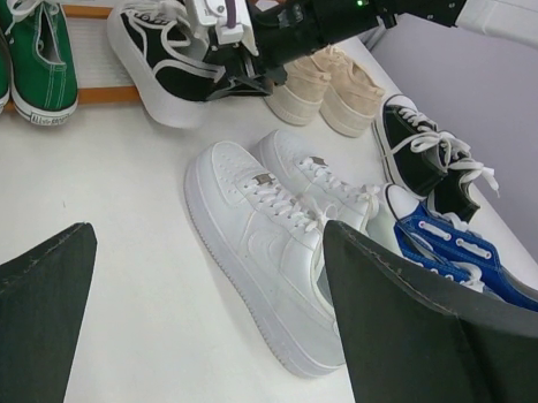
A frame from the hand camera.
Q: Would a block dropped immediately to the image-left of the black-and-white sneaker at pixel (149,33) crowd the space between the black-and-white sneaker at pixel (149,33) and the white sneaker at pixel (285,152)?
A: no
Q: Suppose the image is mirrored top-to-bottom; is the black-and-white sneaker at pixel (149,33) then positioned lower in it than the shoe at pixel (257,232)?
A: yes
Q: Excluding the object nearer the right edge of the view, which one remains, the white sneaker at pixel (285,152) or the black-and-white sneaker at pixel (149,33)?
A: the black-and-white sneaker
